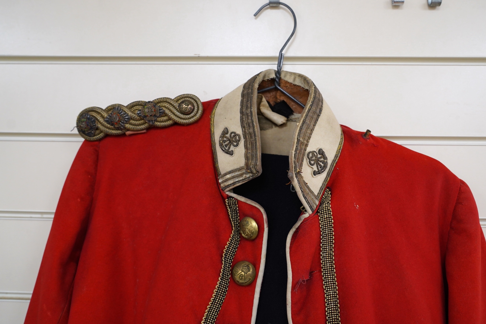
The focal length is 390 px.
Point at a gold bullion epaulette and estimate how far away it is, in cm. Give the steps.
Pixel: (137, 117)
Opposite edges: (77, 126), (202, 106)
Size in the image = sqrt((202 - 77)^2 + (126 - 106)^2) = 127 px
Actual size ≈ 14.2 cm
Distance = focal length * actual size / size in the image = 390 * 14.2 / 127 = 43.6 cm
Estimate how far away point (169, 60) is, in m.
0.531
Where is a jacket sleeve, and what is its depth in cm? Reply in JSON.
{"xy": [470, 270], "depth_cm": 41.5}
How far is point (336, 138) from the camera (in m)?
0.429
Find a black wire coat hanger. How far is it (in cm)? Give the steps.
Pixel: (281, 57)
Opposite edges: (279, 3), (286, 96)
Size in the image = sqrt((286 - 279)^2 + (96 - 3)^2) = 93 px
Actual size ≈ 10.9 cm
Distance = focal length * actual size / size in the image = 390 * 10.9 / 93 = 45.7 cm
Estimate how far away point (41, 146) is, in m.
0.531
